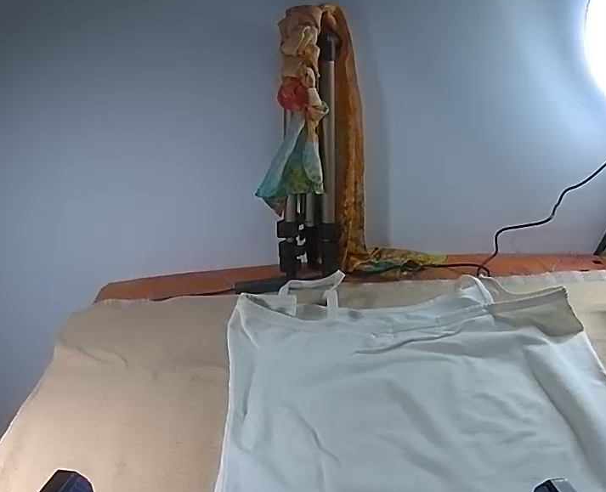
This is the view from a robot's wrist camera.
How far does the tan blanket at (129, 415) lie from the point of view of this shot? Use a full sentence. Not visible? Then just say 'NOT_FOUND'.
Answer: The scene depth at the tan blanket at (129, 415) is 402 millimeters.
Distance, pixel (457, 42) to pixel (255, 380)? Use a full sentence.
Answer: The straight-line distance between pixel (457, 42) and pixel (255, 380) is 459 millimeters.
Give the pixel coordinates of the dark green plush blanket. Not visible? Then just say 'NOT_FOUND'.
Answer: NOT_FOUND
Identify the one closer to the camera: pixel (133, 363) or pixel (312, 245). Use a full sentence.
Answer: Of pixel (133, 363) and pixel (312, 245), the camera is closer to pixel (133, 363).
